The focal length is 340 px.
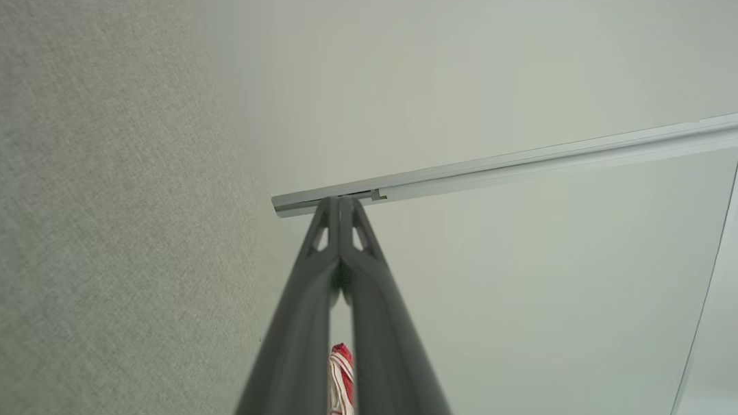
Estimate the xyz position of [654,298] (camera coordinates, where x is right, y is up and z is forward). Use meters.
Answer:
(0.744, -0.238, 0.918)

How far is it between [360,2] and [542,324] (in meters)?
0.938

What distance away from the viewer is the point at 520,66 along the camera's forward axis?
64.2 centimetres

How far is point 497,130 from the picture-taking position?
705 millimetres

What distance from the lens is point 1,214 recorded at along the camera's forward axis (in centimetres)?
12.8

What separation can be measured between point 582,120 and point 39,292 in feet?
2.725

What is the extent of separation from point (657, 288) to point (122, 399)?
1139 millimetres

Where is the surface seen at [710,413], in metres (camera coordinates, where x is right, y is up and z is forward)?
(1.090, -0.663, 1.114)

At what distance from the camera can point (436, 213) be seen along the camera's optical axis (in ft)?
2.652

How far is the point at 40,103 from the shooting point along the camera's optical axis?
149 millimetres

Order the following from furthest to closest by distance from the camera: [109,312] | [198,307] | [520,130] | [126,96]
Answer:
[520,130] > [198,307] > [126,96] > [109,312]

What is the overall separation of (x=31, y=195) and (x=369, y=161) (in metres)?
0.632

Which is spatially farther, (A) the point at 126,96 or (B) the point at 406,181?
(B) the point at 406,181

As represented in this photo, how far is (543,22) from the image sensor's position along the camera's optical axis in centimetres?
60.3

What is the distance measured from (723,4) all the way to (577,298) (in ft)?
2.300

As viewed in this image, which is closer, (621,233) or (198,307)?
(198,307)

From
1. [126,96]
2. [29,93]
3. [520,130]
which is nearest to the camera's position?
[29,93]

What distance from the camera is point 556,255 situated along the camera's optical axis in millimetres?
860

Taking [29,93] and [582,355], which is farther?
[582,355]

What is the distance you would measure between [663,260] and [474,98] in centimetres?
64.5

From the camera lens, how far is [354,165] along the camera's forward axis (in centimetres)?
74.9

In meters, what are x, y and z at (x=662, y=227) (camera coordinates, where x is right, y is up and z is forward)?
(0.683, -0.045, 0.812)

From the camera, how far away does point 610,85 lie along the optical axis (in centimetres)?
65.8
